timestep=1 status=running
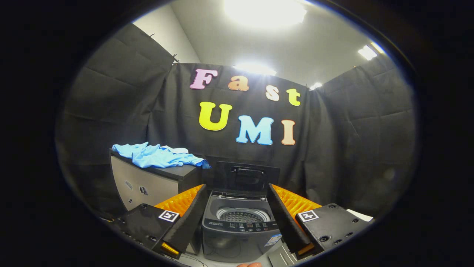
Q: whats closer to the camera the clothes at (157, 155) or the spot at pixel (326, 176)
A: The clothes at (157, 155)
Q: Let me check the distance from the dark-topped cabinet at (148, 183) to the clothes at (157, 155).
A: ~14.2 cm
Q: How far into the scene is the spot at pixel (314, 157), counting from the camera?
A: ~109.3 cm
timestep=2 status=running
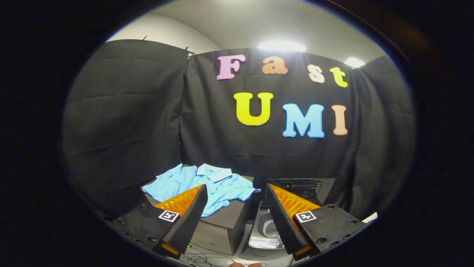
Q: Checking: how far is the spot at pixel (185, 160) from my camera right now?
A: ~98.6 cm
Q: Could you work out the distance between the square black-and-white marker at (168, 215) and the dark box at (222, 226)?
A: ~25.3 cm
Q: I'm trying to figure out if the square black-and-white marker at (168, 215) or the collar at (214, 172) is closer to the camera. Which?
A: The square black-and-white marker
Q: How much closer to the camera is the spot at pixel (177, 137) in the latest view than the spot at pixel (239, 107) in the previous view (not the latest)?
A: 28.5 cm
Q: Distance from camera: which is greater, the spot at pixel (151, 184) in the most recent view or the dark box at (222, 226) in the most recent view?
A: The spot at pixel (151, 184) in the most recent view
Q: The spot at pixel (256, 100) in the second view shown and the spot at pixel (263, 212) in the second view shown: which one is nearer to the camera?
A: The spot at pixel (263, 212) in the second view shown
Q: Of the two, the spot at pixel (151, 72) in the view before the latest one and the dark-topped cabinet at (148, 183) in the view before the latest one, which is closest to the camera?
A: The dark-topped cabinet at (148, 183) in the view before the latest one
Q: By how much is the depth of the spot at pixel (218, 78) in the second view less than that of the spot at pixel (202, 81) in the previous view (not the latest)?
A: 19.4 cm
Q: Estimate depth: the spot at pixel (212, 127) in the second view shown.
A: ~100.3 cm
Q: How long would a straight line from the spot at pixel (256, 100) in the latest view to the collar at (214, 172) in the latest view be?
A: ~74.7 cm
